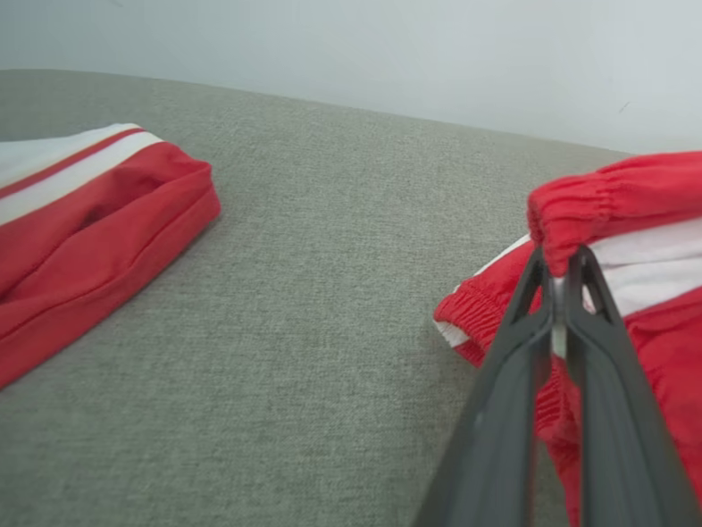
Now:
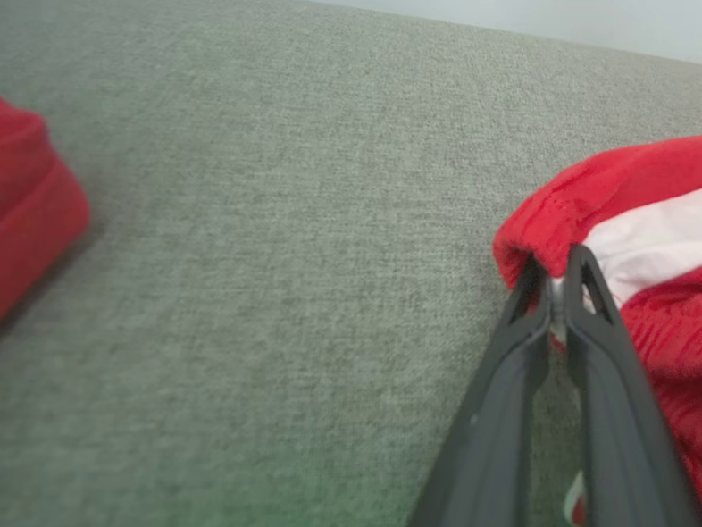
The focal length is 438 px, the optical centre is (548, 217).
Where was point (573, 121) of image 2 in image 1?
[475, 180]
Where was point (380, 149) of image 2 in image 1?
[359, 190]
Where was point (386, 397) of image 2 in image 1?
[354, 290]
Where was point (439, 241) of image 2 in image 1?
[386, 234]
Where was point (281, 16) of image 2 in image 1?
[301, 113]
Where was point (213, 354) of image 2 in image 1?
[278, 269]
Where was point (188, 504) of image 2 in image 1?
[269, 316]
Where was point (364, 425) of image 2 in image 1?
[344, 298]
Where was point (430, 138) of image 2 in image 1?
[386, 186]
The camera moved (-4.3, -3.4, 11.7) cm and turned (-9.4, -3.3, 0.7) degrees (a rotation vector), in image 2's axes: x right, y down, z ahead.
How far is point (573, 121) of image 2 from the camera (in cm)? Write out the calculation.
Same point in image 1: (475, 180)
Lens distortion: small
Corrected for the turn = (475, 180) rotated by (9.4, 3.3, -0.7) degrees = (498, 107)
Shift in x = 498 - 573 = -75 px
Pixels from centre = 498 - 548 = -50 px
Depth = (focal length * move right - pixels from centre * move ahead) / shift = (438 * (-4.3) - (-50) * 11.7) / (-75) = (-1883.4 - (-585)) / (-75) = -1298.4 / (-75) = 17.3 cm
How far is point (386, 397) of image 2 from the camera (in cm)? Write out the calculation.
Same point in image 1: (354, 290)
Lens distortion: small
Corrected for the turn = (354, 290) rotated by (9.4, 3.3, -0.7) degrees = (386, 219)
Shift in y = 219 - 397 = -178 px
Pixels from centre = 219 - 217 = 2 px
Depth = (focal length * move down - pixels from centre * move ahead) / shift = (438 * (-3.4) - 2 * 11.7) / (-178) = (-1489.2 - 23.4) / (-178) = -1512.6 / (-178) = 8.5 cm
